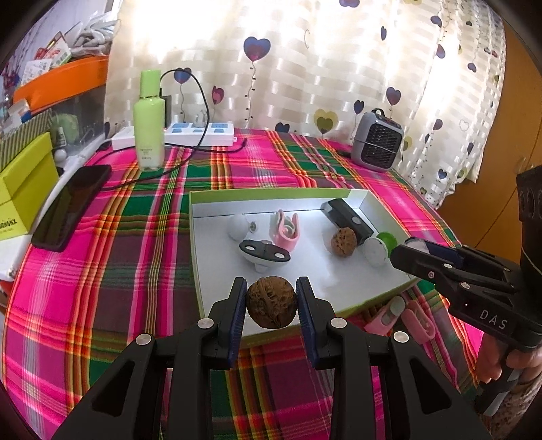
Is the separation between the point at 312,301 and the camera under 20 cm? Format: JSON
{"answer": true}
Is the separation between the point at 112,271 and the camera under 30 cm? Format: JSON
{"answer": true}
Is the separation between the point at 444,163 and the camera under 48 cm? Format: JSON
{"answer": false}
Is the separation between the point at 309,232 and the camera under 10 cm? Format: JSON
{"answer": false}
